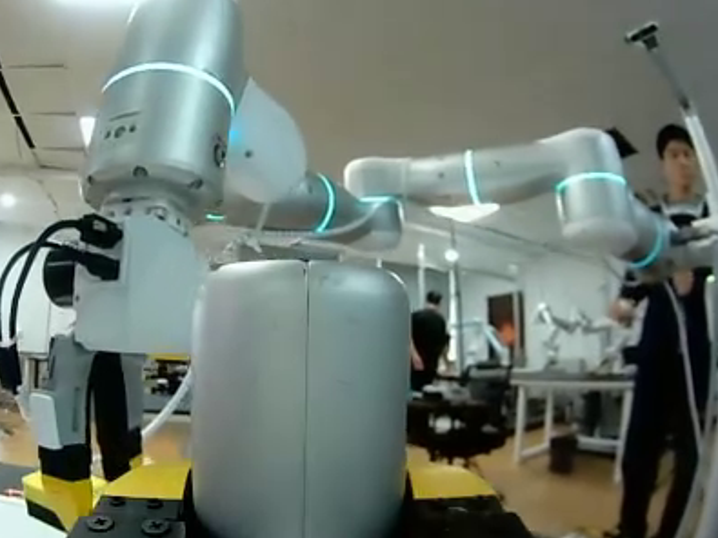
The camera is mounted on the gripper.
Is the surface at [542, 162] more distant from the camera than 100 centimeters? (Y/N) N.
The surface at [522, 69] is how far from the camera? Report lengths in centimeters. Approximately 213.8 centimeters.
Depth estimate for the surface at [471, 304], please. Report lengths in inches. Approximately 209.1 inches.
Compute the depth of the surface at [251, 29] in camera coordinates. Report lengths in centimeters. Approximately 179.3 centimeters.
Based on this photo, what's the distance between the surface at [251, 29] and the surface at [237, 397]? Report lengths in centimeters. Approximately 226.6 centimeters.
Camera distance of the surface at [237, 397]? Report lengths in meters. Approximately 0.069 meters.
